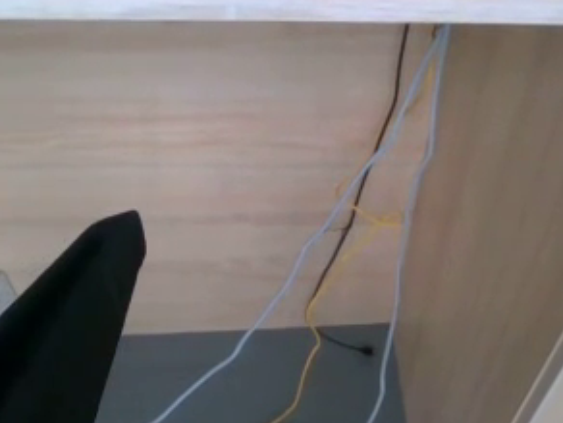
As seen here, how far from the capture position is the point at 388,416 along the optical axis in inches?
43.71

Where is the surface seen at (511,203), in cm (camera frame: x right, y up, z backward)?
(22.6, 0.7, -61.2)

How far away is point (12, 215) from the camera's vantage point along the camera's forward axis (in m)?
1.039

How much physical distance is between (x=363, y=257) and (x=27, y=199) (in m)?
0.534

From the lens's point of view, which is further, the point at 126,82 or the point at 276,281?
the point at 276,281

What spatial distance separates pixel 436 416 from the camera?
2.953ft

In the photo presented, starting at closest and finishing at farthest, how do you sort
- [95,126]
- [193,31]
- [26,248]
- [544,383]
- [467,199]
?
[544,383] < [467,199] < [193,31] < [95,126] < [26,248]

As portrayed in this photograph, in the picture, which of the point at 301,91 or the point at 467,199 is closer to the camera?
the point at 467,199

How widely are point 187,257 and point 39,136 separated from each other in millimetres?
304

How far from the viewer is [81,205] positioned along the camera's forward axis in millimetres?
1026

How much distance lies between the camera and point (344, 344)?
1.203 metres

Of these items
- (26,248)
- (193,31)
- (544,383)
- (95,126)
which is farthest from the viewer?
(26,248)

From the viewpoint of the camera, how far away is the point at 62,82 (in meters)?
0.875

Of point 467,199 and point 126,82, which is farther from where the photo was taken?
point 126,82

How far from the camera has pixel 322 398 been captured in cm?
113.6

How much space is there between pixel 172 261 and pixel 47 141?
11.17 inches

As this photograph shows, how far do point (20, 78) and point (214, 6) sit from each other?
26.85 inches

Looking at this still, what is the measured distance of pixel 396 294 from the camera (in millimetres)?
1153

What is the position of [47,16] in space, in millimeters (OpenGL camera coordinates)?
(-91, 76, -272)

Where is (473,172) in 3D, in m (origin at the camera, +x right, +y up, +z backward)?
(0.221, 0.043, -0.726)

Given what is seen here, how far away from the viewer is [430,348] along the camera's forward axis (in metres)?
0.920

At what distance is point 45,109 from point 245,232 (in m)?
0.345

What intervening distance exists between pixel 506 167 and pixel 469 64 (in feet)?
0.521
